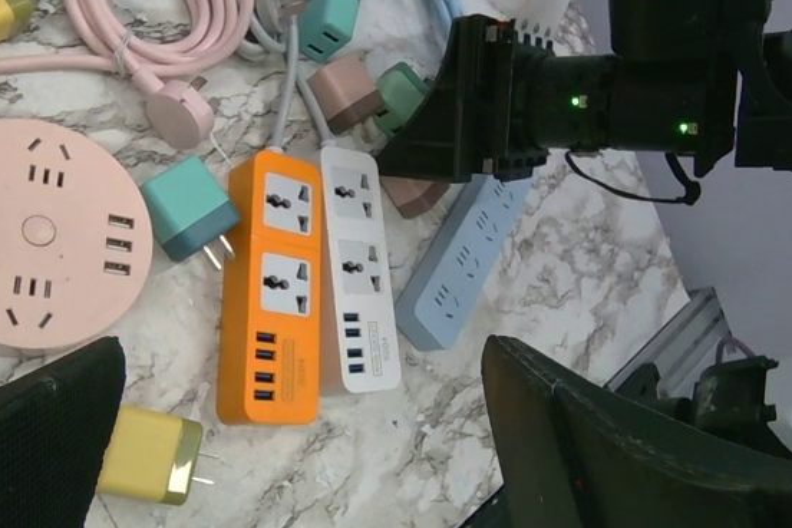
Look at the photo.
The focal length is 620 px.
Looking from the gripper camera, is the yellow plug near (151,454) or the teal plug near (333,2) the one farther from the fingertips?
teal plug

Which is it in the photo: is the round pink power strip to the left or to the right of the yellow plug near (151,454)?
left

Which way in the image, up or down, should the robot move the round pink power strip to put it at the teal plug near (333,2)?
up

With the camera as the reference point, is the teal plug near (333,2) farther or closer than the round pink power strip?
farther

